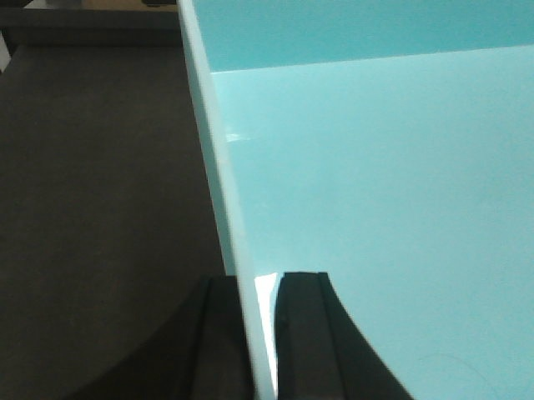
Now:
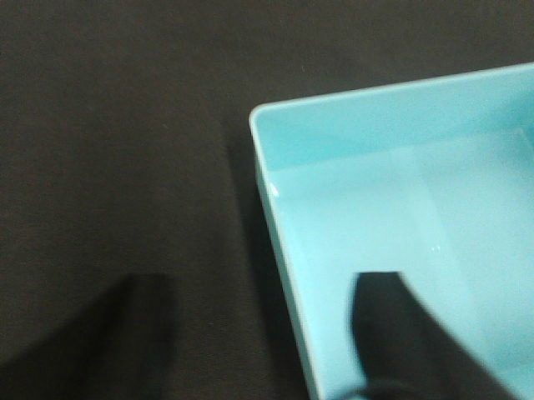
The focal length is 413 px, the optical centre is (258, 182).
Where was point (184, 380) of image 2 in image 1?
out of view
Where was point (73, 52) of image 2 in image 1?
[20, 270]
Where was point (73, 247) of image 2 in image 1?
out of view
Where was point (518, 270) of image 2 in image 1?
out of view
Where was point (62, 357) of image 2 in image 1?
on the gripper
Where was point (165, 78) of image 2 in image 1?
[104, 283]
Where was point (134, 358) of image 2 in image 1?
on the gripper
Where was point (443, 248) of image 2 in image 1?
out of view
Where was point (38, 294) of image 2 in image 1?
out of view
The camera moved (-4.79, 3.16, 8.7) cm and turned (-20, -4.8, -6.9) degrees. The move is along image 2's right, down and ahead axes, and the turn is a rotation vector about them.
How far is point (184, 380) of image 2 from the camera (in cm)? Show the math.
Same point in image 1: out of view, so can't triangulate
Estimated depth ≈ 32.6 cm
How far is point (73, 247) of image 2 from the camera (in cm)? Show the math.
Same point in image 1: out of view, so can't triangulate
Estimated depth ≈ 36.4 cm
